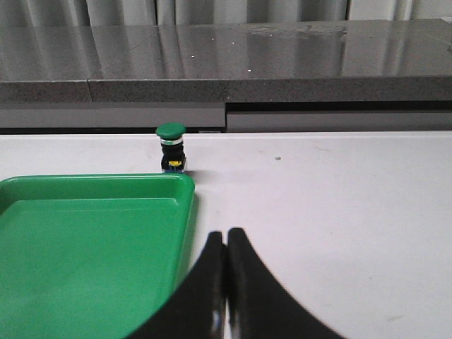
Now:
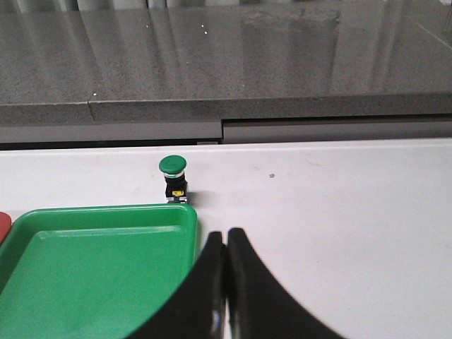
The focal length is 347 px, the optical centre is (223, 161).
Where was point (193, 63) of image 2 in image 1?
[199, 57]
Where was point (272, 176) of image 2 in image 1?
[278, 158]
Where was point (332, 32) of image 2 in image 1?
[339, 39]
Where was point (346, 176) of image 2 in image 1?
[359, 159]
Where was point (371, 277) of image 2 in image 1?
[395, 250]
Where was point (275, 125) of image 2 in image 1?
[282, 112]
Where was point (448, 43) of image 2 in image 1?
out of view
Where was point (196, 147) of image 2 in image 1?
[198, 135]
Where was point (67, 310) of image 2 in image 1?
[36, 273]
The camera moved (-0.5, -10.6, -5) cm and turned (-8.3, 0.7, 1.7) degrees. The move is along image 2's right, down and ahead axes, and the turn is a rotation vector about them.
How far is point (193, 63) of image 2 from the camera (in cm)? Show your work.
In image 1: (199, 57)
Lens distortion: small
With the camera's turn undone = (199, 57) rotated by (8.3, -0.7, -1.7) degrees = (189, 0)
Parallax in y = 0 − 63 = -63 px
Pixels from centre = 0 − 161 = -161 px
Depth = (focal length × move down − pixels from centre × move ahead) ÷ parallax = (347 × (-10.6) − (-161) × (-5)) ÷ (-63) = (-3678.2 − 805) ÷ (-63) = -4483.2 ÷ (-63) = 71.2 cm
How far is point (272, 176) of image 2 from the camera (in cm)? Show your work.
In image 1: (278, 158)
Lens distortion: small
With the camera's turn undone = (278, 158) rotated by (8.3, -0.7, -1.7) degrees = (273, 106)
Parallax in y = 106 − 176 = -70 px
Pixels from centre = 106 − 161 = -55 px
Depth = (focal length × move down − pixels from centre × move ahead) ÷ parallax = (347 × (-10.6) − (-55) × (-5)) ÷ (-70) = (-3678.2 − 275) ÷ (-70) = -3953.2 ÷ (-70) = 56.5 cm
